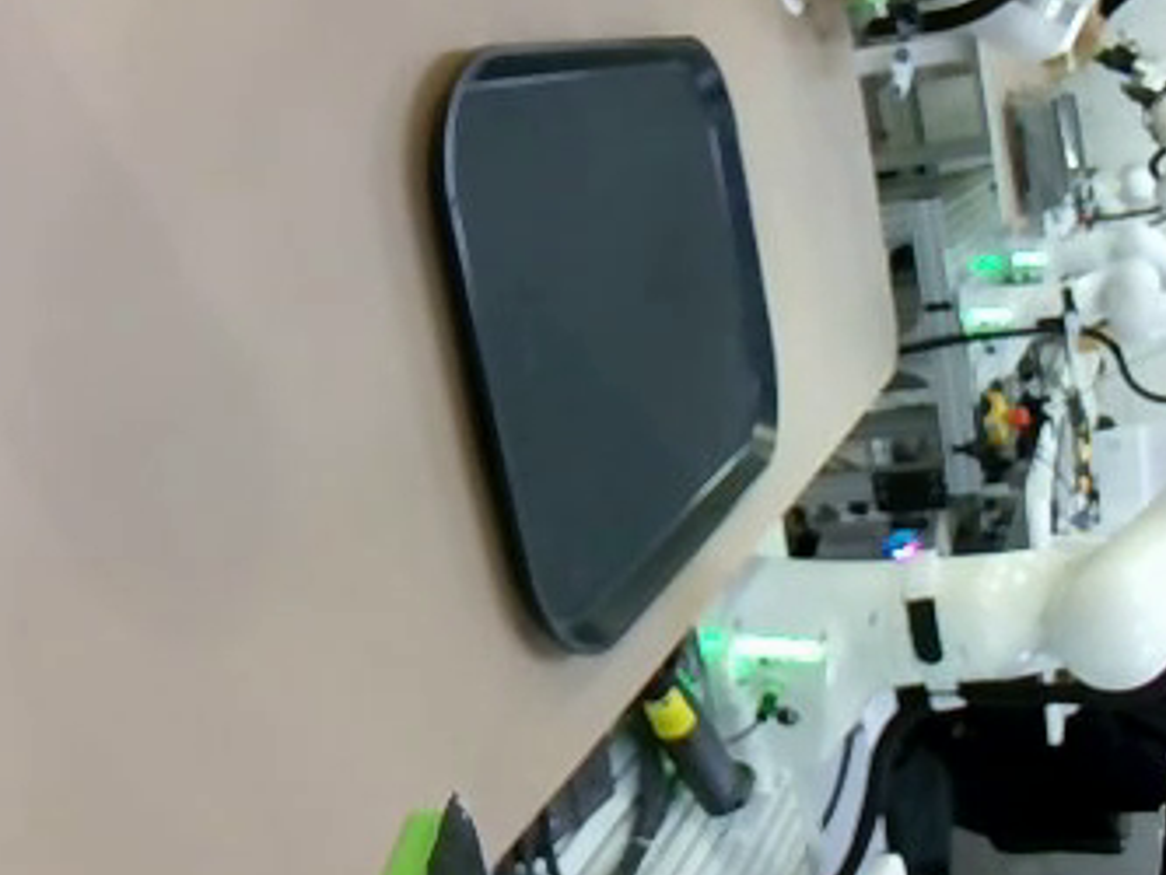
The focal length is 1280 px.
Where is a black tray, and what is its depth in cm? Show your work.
Pixel: (604, 271)
Endpoints: (566, 47), (659, 589)
Span in the image = √((659 − 566)² + (589 − 47)²) = 550 px
Physical span ≈ 26.3 cm
Distance = focal length × physical span ÷ span in the image = 1280 × 26.3 ÷ 550 = 61.2 cm
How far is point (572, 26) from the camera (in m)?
0.611
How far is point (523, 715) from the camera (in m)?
0.504
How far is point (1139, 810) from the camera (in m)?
2.890
